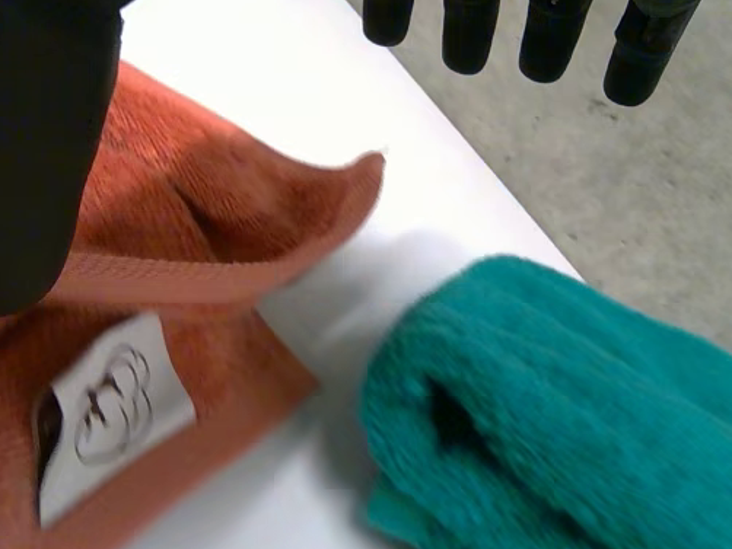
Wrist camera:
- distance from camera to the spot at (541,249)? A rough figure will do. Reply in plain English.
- Maybe 520 mm.
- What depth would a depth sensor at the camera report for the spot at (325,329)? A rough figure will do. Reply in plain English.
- The depth is 230 mm.
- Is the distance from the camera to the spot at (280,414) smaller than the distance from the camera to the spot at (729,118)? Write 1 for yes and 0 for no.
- 1
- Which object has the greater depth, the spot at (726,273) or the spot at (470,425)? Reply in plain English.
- The spot at (726,273) is the farther one.
